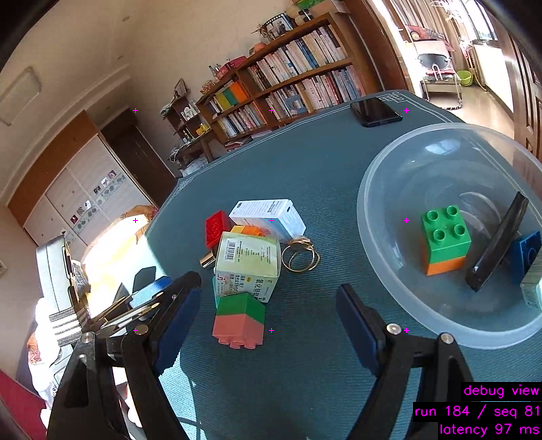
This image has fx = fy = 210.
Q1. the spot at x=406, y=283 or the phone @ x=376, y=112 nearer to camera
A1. the spot at x=406, y=283

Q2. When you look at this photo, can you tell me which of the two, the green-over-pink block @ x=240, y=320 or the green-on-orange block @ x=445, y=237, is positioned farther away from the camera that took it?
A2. the green-over-pink block

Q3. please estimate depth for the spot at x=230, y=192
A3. 15.5 inches

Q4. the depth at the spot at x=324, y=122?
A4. 16.3 inches

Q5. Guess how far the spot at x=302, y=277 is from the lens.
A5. 7.3 inches

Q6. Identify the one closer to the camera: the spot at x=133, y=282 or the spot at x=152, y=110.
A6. the spot at x=133, y=282

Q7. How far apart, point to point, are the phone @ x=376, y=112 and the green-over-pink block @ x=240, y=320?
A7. 16.1 inches

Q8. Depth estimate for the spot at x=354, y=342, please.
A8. 3.1 inches

